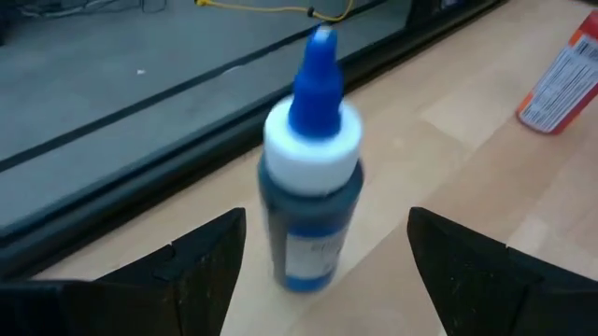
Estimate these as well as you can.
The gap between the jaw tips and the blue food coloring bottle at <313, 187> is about 0.031 meters.
